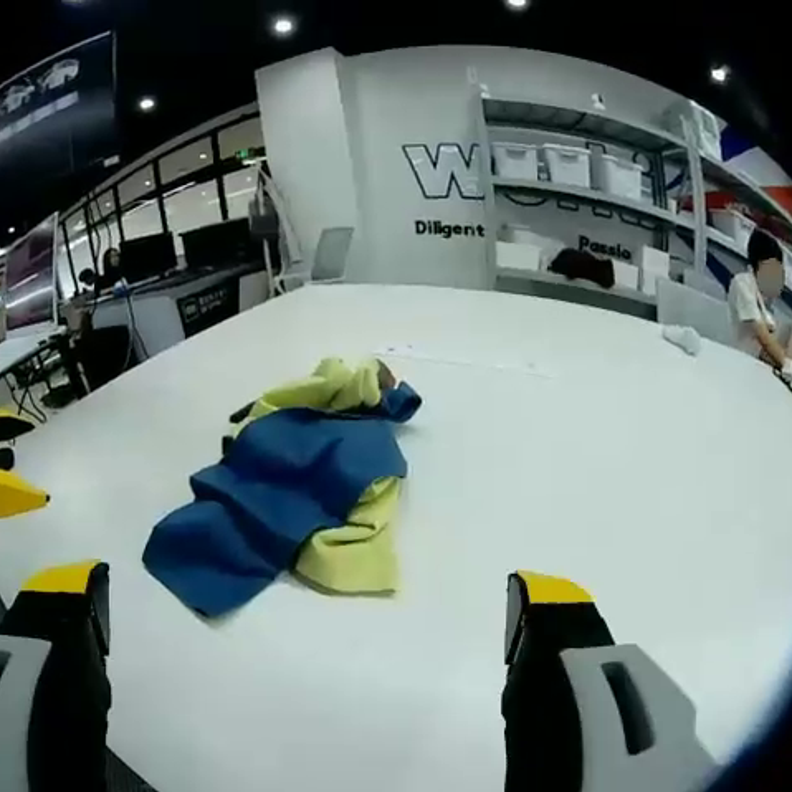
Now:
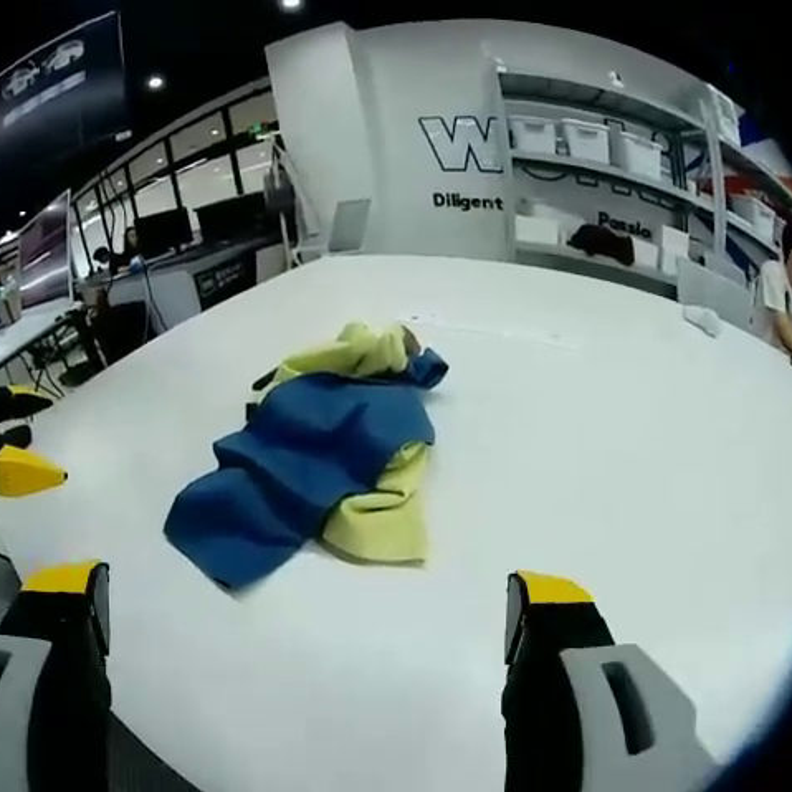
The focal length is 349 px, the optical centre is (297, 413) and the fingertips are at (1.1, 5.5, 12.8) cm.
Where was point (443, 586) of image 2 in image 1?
[417, 614]
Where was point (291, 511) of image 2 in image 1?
[265, 544]
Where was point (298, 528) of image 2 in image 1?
[272, 560]
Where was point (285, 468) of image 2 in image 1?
[260, 502]
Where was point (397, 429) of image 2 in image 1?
[369, 464]
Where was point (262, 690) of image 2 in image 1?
[238, 715]
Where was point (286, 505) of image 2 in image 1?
[261, 537]
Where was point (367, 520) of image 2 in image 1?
[339, 552]
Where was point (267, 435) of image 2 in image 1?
[242, 469]
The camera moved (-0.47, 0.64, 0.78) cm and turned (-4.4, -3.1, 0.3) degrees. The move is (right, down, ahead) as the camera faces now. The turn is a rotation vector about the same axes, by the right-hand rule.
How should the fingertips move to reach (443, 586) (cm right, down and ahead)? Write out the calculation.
Match in image 1: (417, 614)
Lens distortion: too large to triangulate
Depth ≈ 17.2 cm
Right of the camera ≈ 8.5 cm
Down from the camera ≈ 10.0 cm
From the fingertips = (right, down, depth) − fingertips = (8.5, 10.0, 17.2) − (1.1, 5.5, 12.8) = (7.4, 4.5, 4.4) cm
Would closing now pinch that exact spot? no
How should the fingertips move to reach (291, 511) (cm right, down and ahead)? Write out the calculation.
Match in image 1: (265, 544)
Lens distortion: small
Without the rotation = (265, 544) rotated by (4.4, 3.1, -0.3) degrees = (285, 514)
Shift in x = 285 − 291 = -6 px, too small to triangulate
Depth ≈ 21.6 cm
Right of the camera = (x − centre x) × depth / focal length = (291 − 297) × 21.6 / 349 = -0.4 cm
Down from the camera = (y − centre y) × depth / focal length = (511 − 413) × 21.6 / 349 = 6.1 cm
From the fingertips = (right, down, depth) − fingertips = (-0.4, 6.1, 21.6) − (1.1, 5.5, 12.8) = (-1.5, 0.6, 8.8) cm
Would closing now pinch that exact spot? no
